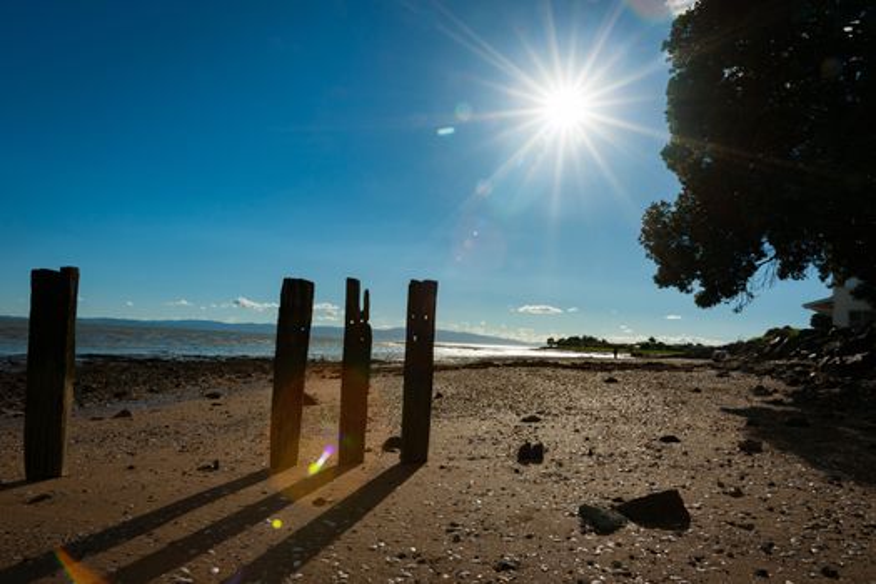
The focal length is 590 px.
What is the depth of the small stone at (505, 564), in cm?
451.2
